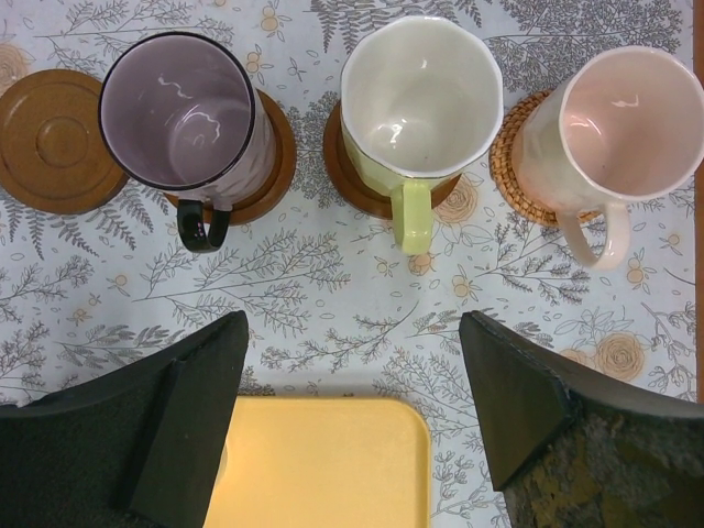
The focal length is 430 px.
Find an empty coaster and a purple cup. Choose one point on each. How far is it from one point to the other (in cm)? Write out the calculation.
Empty coaster: at (48, 138), depth ≈ 32.7 cm
Purple cup: at (180, 111), depth ≈ 30.6 cm
Gap in the image plane ≈ 11.1 cm
Depth gap = 32.7 − 30.6 = 2.1 cm
Distance = √(gap in the image plane² + depth gap²) = √(11.1² + 2.1²) = 11.3 cm
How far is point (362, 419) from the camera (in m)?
0.331
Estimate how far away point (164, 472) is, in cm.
8.7
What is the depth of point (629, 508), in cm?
6.2
